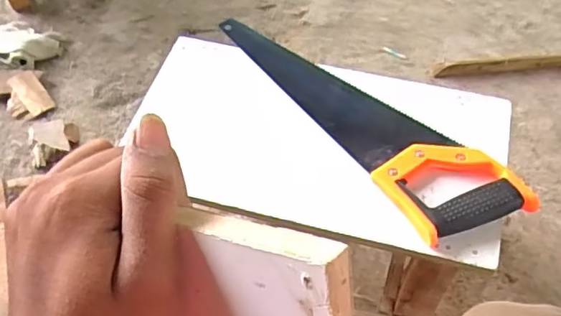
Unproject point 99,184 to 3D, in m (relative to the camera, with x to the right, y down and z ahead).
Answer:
(-0.067, 0.010, 0.206)

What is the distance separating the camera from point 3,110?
104.4cm

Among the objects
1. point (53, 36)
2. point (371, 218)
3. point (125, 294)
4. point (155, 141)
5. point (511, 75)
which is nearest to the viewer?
point (125, 294)

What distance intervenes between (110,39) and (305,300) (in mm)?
1073

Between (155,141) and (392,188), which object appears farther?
(392,188)

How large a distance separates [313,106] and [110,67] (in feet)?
1.978

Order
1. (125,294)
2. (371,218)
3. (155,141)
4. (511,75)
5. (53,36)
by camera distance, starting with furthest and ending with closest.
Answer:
(53,36) > (511,75) > (371,218) > (155,141) > (125,294)

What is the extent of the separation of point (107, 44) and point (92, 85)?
0.110 meters

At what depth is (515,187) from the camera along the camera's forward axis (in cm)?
55.8

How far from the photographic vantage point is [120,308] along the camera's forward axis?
0.635 ft

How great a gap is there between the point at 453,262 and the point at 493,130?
0.549ft

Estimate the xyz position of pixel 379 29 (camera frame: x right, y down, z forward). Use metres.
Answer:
(0.198, -0.255, 1.105)

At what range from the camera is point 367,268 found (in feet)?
2.568

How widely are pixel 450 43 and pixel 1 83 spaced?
2.847 ft

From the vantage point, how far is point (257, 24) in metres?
1.137

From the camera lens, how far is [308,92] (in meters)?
0.666

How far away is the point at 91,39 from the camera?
1128 millimetres

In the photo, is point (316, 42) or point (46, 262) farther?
point (316, 42)

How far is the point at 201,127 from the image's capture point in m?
0.639

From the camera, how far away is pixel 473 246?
0.549 meters

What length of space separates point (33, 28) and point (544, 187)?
3.358 ft

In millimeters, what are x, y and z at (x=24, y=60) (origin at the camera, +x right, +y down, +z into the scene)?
(-498, -189, 1082)

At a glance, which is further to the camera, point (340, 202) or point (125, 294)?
point (340, 202)
